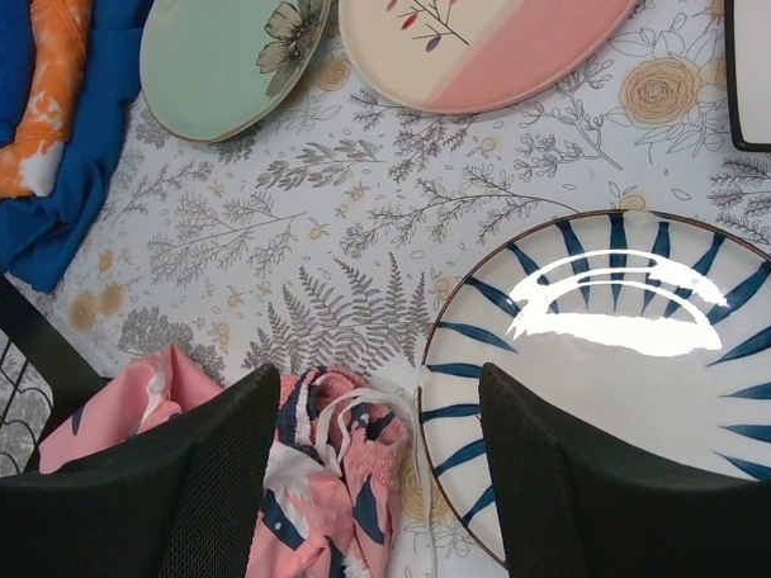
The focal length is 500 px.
When the pink cloth at x=323, y=533 and the teal plate at x=222, y=60 are compared, the object closer to the robot's fingertips is the pink cloth.
Compared with the jaws, the blue-striped plate at x=642, y=322 is further to the right in the image.
With the teal plate at x=222, y=60 as reference, camera depth of the blue-striped plate at x=642, y=322: closer.
